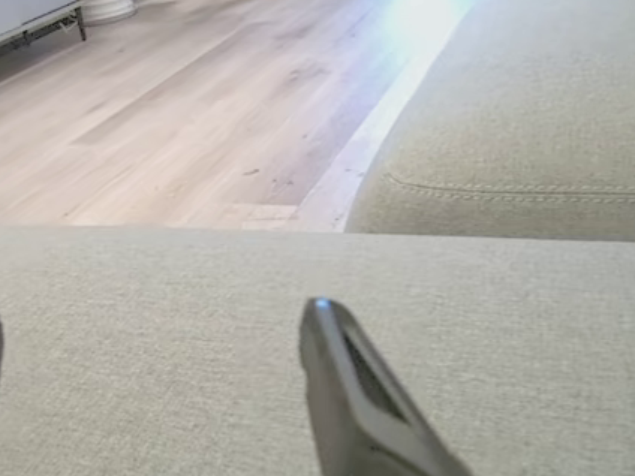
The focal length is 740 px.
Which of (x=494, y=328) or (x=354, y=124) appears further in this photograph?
(x=354, y=124)

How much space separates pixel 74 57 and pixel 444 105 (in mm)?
2402

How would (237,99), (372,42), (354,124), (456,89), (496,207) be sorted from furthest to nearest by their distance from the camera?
(372,42) > (237,99) > (354,124) > (456,89) > (496,207)

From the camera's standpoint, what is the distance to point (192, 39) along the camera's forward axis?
8.713 feet

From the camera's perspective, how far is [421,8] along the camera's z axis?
256.6 centimetres

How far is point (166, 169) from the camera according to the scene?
1560 mm

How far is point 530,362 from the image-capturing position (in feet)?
0.941

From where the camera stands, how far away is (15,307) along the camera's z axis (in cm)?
36.1

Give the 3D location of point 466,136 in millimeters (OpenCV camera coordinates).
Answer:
(105, -74, 586)

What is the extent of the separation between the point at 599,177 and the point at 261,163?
3.420ft

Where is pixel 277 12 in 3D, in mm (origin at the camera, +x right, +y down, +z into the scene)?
(-156, -851, 2860)

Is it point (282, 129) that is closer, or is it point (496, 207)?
point (496, 207)

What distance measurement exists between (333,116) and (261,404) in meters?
1.487

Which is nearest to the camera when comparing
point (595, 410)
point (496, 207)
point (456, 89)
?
point (595, 410)

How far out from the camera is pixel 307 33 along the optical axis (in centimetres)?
246.2

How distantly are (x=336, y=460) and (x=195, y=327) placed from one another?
24.7cm

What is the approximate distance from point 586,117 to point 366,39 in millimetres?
1781

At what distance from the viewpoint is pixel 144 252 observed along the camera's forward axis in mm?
419

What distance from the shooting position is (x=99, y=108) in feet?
6.695

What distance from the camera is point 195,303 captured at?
348mm

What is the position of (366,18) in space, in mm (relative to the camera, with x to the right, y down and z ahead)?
(146, -715, 2534)

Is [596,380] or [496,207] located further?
[496,207]

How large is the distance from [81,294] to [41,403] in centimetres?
9.5
